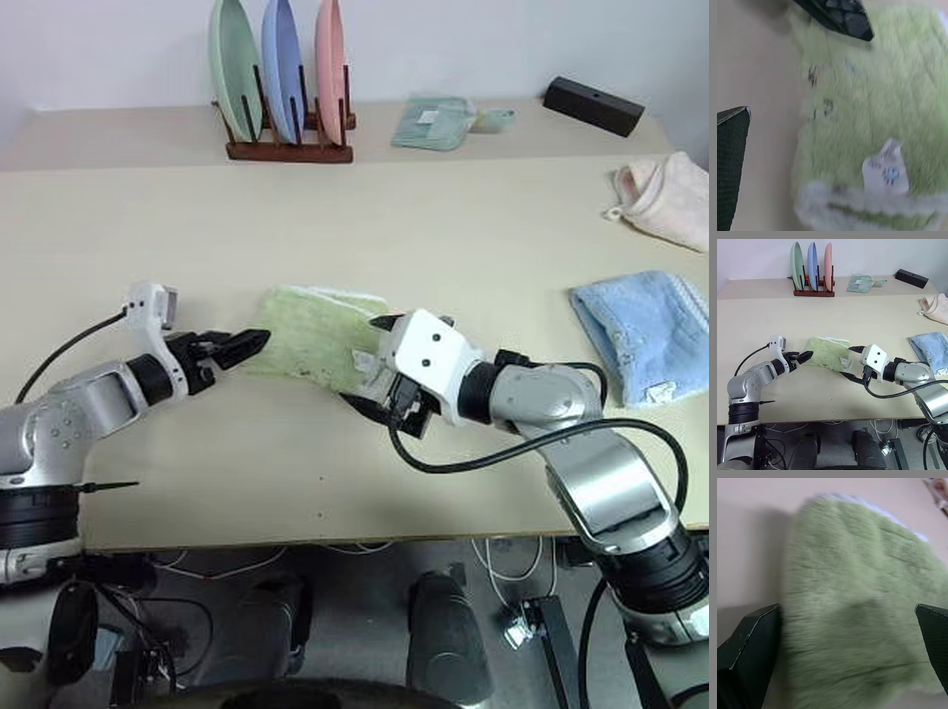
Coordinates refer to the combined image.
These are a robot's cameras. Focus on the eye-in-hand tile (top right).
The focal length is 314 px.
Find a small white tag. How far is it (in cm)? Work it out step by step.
Pixel: (886, 169)
Opposite edges: (861, 172), (904, 165)
Apparent size = √((904 - 861)² + (172 - 165)²) = 44 px
Physical size ≈ 2.3 cm
Distance = focal length × physical size / apparent size = 314 × 2.3 / 44 = 16.4 cm
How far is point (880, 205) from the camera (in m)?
0.152
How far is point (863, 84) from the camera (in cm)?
19.2
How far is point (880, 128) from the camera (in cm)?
17.0
